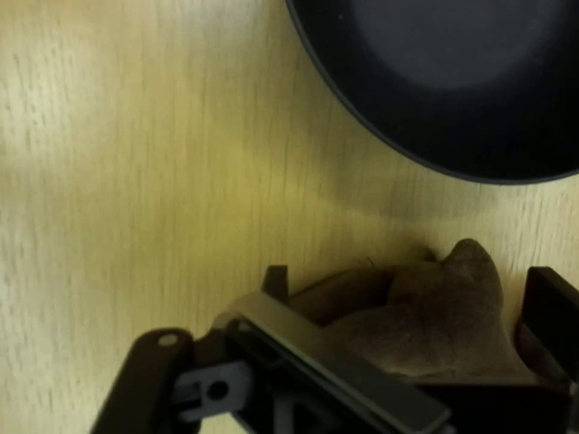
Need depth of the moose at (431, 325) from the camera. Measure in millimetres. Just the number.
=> 177
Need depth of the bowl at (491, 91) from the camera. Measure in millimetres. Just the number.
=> 196
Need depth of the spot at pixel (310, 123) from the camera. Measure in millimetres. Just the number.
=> 203
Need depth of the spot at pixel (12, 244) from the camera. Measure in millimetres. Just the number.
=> 203
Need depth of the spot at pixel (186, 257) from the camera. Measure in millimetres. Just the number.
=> 211
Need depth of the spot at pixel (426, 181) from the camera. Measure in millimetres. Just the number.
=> 213
